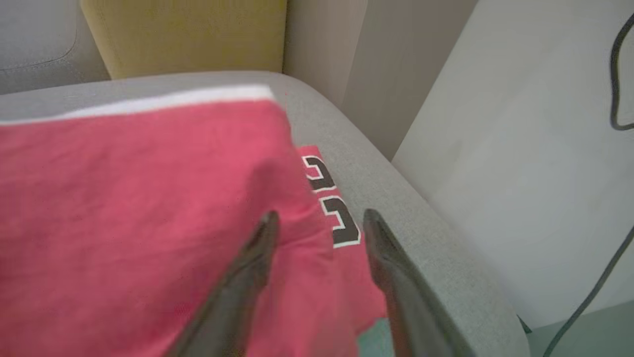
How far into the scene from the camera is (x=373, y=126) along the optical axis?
0.501 m

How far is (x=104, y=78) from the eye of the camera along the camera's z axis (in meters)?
0.417

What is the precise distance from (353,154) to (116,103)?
272mm

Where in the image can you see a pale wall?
(520,149)

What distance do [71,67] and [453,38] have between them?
0.654 m

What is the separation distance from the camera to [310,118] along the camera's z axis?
1.043 feet

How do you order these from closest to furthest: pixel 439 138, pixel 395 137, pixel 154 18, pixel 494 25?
pixel 154 18 → pixel 494 25 → pixel 439 138 → pixel 395 137

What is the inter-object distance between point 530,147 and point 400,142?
0.873 feet

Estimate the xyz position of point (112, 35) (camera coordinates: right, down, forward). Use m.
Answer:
(-0.292, -0.232, 0.332)

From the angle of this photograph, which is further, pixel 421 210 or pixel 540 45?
pixel 540 45

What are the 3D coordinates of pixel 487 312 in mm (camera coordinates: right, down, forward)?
(135, 90, 189)

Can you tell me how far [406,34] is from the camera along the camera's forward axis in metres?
0.370

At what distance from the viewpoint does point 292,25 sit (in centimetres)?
44.6

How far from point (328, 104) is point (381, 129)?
201mm

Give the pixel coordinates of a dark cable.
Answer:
[614, 74]

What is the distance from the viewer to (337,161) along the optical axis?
0.271m

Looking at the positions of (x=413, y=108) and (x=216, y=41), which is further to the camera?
(x=413, y=108)

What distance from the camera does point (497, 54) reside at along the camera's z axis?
0.401 meters

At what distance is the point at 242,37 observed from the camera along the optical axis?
40.7cm

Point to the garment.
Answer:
[149, 208]
